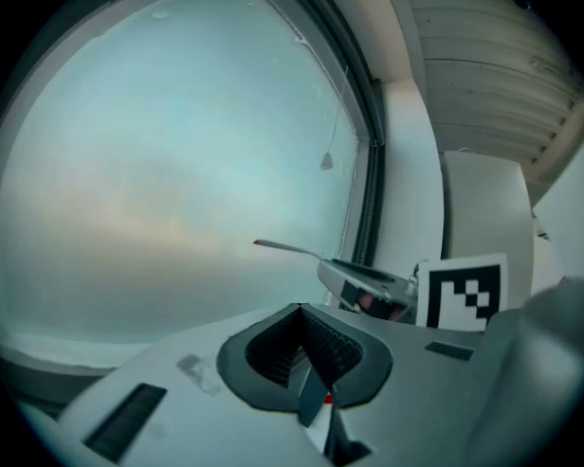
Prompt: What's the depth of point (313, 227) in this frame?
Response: 34.2 cm

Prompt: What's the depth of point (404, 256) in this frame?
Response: 43.8 cm

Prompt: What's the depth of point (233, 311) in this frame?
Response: 19.7 cm

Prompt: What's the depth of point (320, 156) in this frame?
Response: 33.3 cm

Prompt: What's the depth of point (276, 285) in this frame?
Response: 26.7 cm

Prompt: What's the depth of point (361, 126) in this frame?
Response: 48.0 cm

